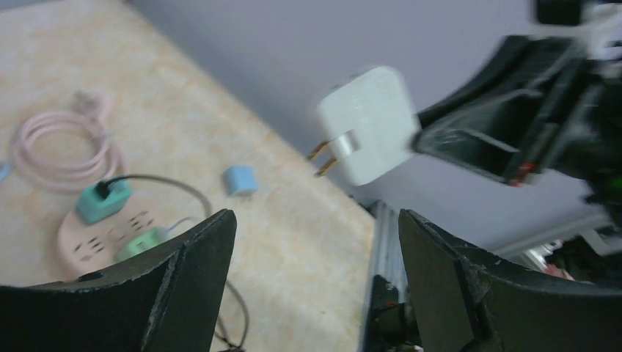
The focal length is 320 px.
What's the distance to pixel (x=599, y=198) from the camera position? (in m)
around 0.271 meters

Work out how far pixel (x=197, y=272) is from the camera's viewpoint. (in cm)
around 10.0 centimeters

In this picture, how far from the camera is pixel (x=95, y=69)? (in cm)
around 46.6 centimeters

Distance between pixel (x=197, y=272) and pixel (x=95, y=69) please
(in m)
around 0.504 meters

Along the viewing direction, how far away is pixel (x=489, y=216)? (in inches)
around 29.8 inches

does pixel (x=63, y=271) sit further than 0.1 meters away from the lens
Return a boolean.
true

